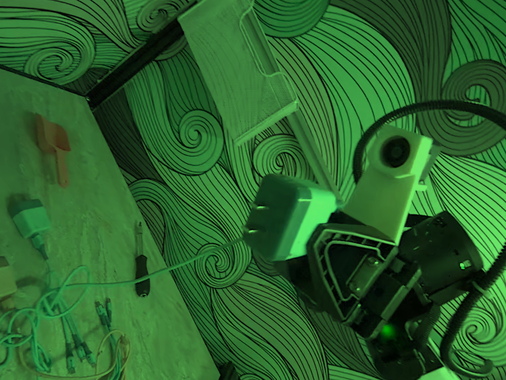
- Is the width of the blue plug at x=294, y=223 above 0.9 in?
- yep
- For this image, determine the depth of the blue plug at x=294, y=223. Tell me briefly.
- Estimated at 7.1 in.
